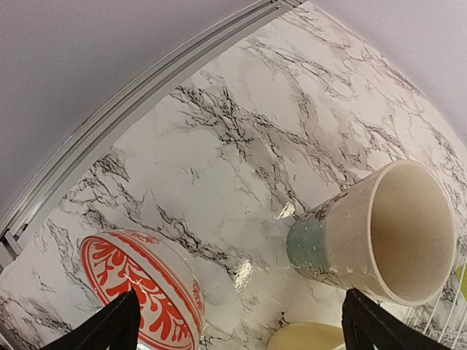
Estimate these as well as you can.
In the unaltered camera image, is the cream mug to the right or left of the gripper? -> Right.
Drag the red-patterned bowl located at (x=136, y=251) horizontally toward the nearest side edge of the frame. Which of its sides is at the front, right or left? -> Left.
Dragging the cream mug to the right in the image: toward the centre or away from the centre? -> Away from the centre.
